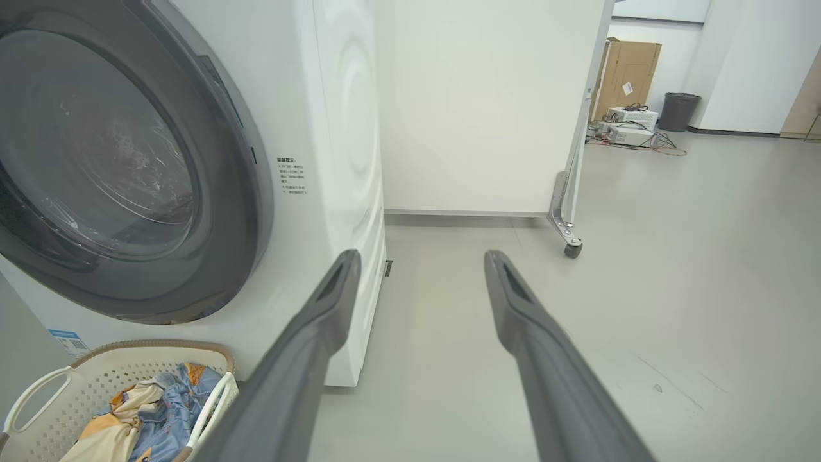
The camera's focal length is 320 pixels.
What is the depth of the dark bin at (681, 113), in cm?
237.9
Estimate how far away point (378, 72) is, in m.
0.881
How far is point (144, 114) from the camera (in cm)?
37.7
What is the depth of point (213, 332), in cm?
52.2
